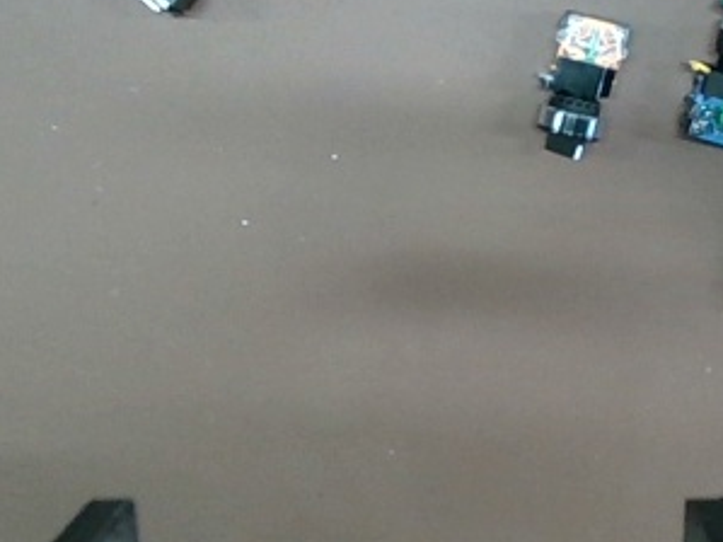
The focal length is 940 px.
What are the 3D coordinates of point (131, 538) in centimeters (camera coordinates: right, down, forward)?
(-3.9, 4.6, 17.1)

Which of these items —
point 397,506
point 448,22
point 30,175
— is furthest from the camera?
point 397,506

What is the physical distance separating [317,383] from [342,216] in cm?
10.9

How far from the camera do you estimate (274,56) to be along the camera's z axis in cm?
52.6

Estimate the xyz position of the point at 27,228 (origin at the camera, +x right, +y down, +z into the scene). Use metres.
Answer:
(-0.197, -0.027, 0.581)

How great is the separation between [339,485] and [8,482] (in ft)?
0.71

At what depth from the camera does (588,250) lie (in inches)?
21.15

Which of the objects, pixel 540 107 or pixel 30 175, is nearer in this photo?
pixel 540 107

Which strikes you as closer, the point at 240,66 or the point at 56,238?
the point at 240,66

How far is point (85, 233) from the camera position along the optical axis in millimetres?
577

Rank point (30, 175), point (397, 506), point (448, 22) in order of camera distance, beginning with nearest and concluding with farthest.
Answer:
1. point (448, 22)
2. point (30, 175)
3. point (397, 506)

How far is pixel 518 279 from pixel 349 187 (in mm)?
113

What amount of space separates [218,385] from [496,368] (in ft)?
0.56

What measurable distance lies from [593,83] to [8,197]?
1.141 ft

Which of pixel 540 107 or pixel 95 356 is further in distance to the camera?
pixel 95 356

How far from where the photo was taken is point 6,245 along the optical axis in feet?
1.93

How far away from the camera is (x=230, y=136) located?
0.55 meters

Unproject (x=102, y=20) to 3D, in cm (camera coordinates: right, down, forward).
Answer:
(-14.4, -14.1, 53.3)

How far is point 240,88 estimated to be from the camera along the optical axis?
1.755ft

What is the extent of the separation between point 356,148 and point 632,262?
174mm

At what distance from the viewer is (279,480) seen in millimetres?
615

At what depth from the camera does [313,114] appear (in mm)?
534

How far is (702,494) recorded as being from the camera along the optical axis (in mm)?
596
